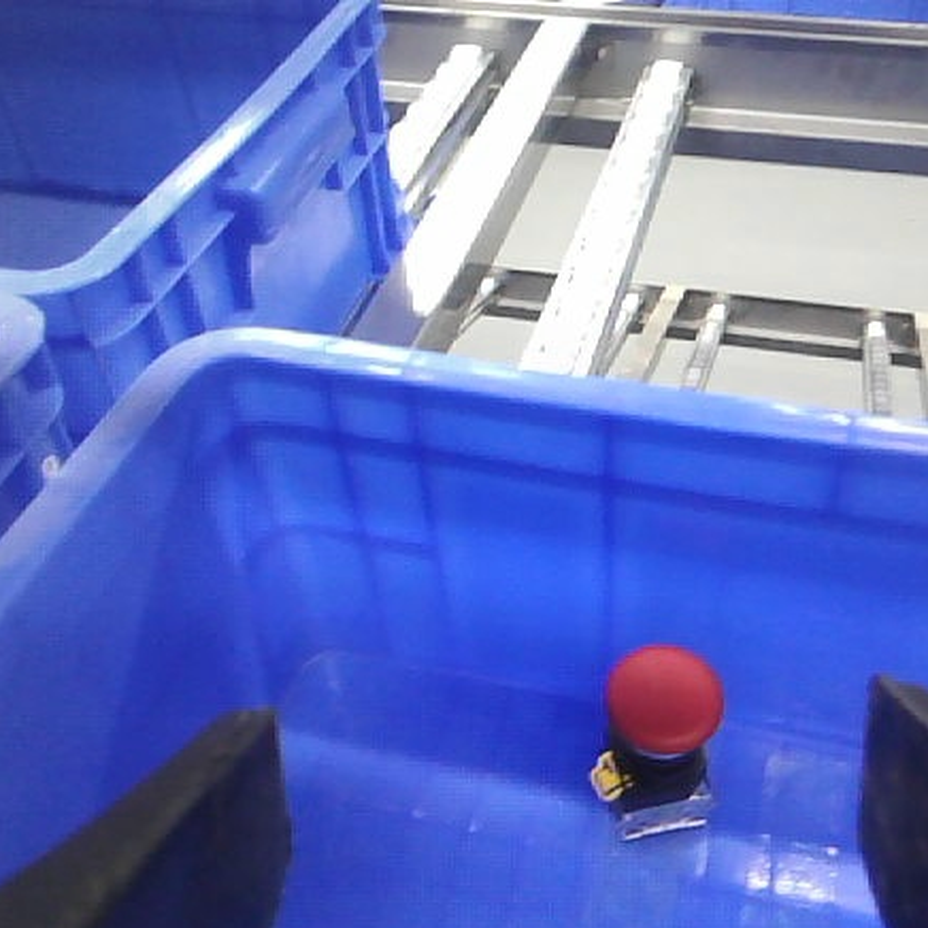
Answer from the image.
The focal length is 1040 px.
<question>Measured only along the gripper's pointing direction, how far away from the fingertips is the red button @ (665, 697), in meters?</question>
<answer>0.188 m</answer>
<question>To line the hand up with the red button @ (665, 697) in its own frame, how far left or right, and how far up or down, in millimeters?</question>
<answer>34 mm to the right and 107 mm down</answer>
